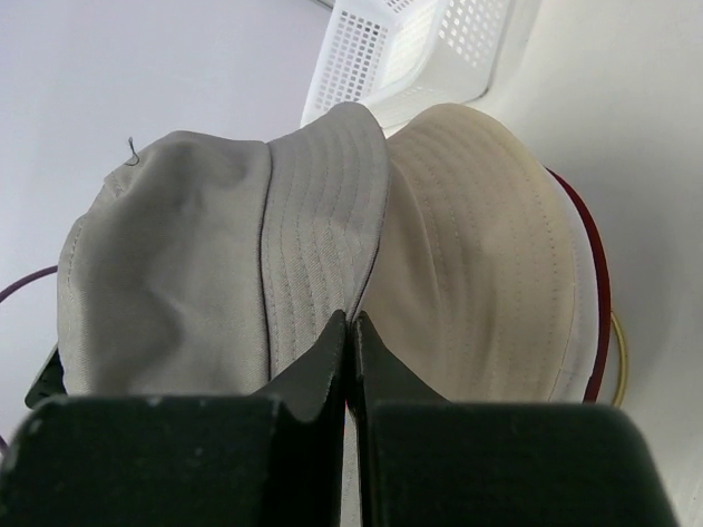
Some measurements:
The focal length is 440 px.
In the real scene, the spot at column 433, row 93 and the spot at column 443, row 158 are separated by 11 inches, point to point.
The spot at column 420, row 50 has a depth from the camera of 25 inches.
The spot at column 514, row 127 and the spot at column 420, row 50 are 11 inches apart.
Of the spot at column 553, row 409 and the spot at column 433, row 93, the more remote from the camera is the spot at column 433, row 93.
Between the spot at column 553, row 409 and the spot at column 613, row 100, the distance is 15 inches.
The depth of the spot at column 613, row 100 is 13 inches.
